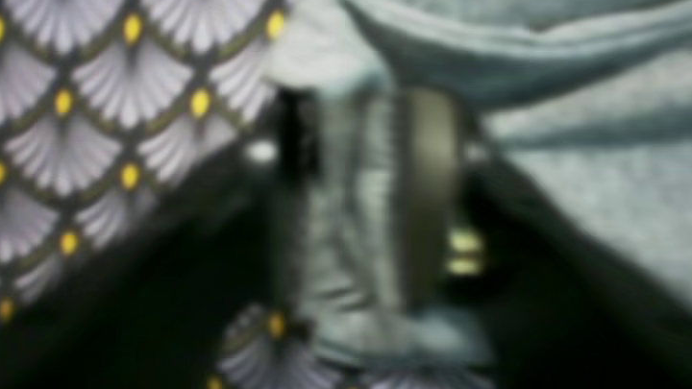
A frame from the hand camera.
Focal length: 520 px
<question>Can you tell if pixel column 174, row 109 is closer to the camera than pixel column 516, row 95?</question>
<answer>no</answer>
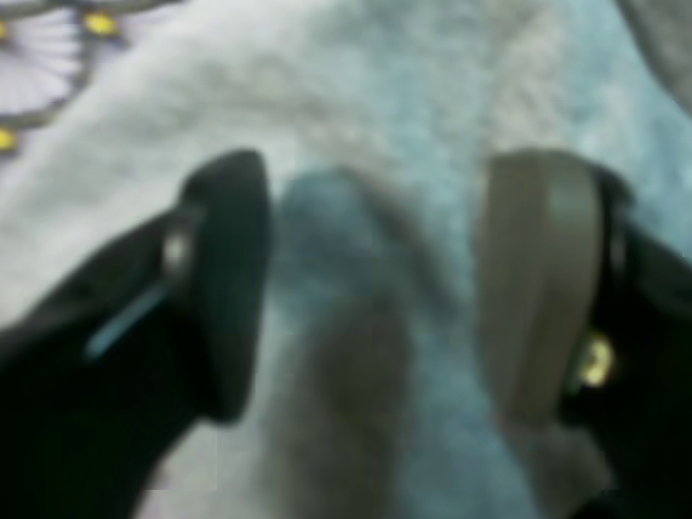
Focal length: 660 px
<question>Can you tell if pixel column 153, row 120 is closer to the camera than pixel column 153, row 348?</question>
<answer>no</answer>
